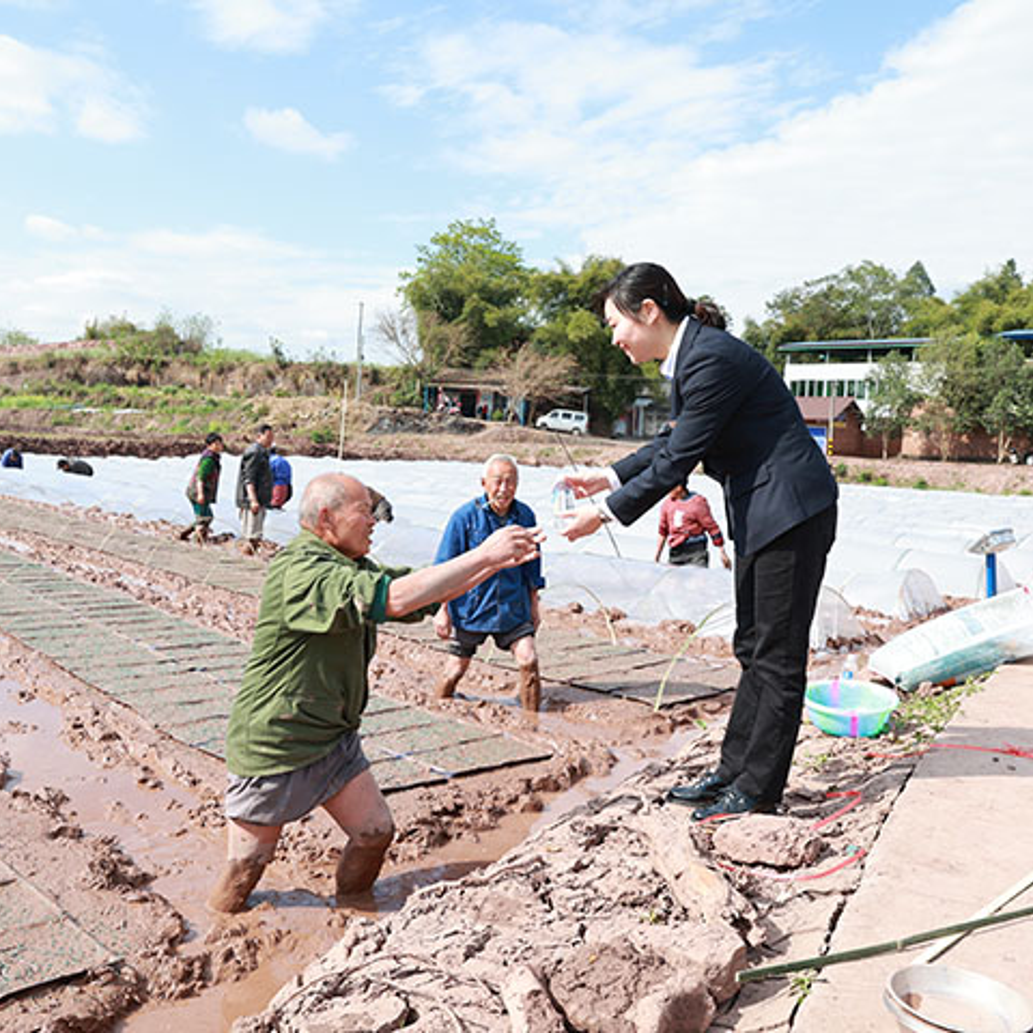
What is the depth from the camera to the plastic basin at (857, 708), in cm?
350.6
